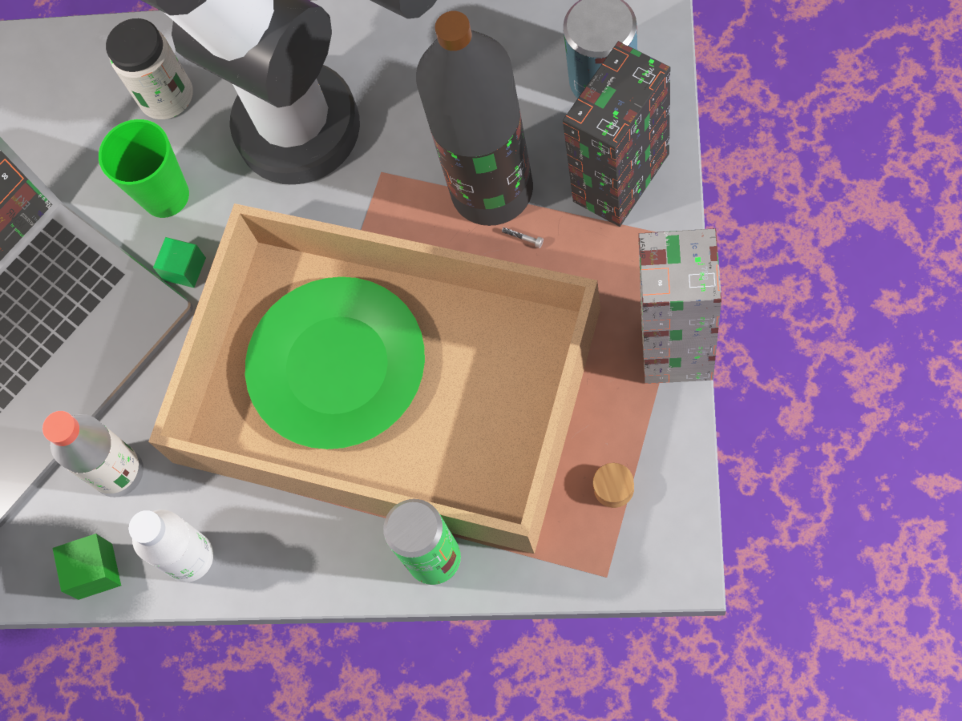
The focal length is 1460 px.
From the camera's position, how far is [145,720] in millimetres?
2324

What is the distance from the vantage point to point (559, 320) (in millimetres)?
1478

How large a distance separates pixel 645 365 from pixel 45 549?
0.626 m

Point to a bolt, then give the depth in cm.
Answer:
(524,237), 150.8 cm

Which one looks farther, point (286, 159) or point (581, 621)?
point (581, 621)

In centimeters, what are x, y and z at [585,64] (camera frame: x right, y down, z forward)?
(10.6, -30.0, 147.8)

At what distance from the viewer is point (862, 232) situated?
8.078ft

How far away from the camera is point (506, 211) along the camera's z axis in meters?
1.502

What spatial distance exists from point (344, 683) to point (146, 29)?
1.170m

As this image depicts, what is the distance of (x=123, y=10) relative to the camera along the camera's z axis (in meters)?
2.788

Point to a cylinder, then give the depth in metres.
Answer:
(613, 485), 1.395 metres

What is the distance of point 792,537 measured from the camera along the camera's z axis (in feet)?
7.557

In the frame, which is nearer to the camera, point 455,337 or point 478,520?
point 478,520

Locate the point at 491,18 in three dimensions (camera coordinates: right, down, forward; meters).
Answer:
(0.011, -0.377, 1.612)

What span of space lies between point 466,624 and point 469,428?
0.934 meters

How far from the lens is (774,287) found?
2.448 m

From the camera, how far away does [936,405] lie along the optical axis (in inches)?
92.42

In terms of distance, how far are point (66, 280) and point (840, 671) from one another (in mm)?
1321

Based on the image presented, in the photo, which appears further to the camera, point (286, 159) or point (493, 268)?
point (286, 159)
